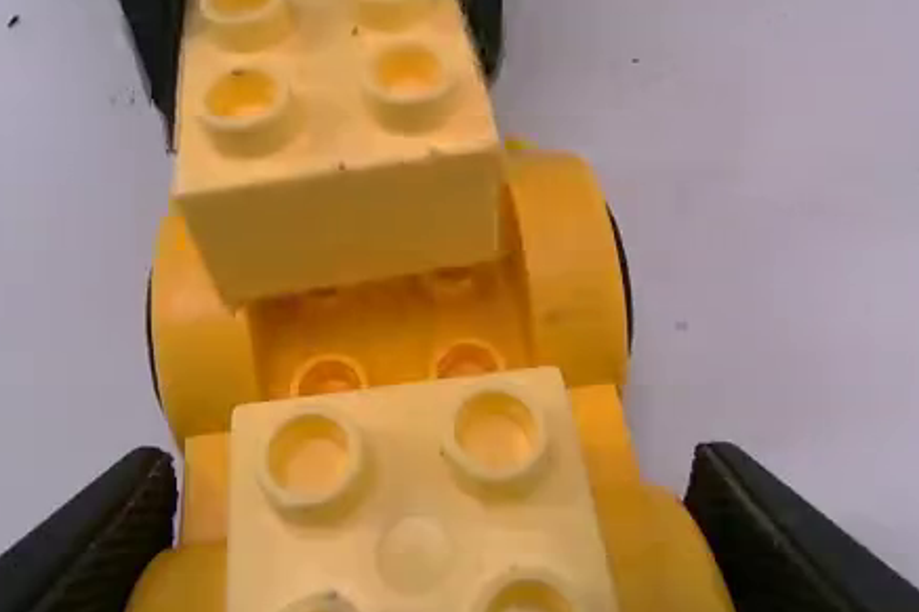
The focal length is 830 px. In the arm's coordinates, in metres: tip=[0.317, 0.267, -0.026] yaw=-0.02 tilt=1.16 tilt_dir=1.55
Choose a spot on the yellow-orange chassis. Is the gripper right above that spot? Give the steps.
Yellow-orange chassis: pixel (396, 360)
Spot straight below the gripper: (445, 495)
Gap right in the picture ≈ -0.006 m
Gap up in the picture ≈ 0.014 m
Picture right, in the arm's axes = (cos(yaw), sin(yaw)) = (cos(-0.02), sin(-0.02)) = (1.000, -0.020)
Picture up, in the arm's axes = (-sin(yaw), cos(yaw)) = (0.020, 1.000)
Move = gap right · picture right + gap up · picture up = -0.006 · (1.000, -0.020) + 0.014 · (0.020, 1.000) = (-0.006, 0.014) m
New position = tip + move = (0.317, 0.267) + (-0.006, 0.014) = (0.311, 0.281) m
Length of the move = √((-0.006)² + 0.014²) = 0.015 m
Lined up (within 0.02 m)? 0.015 < 0.02, so yes
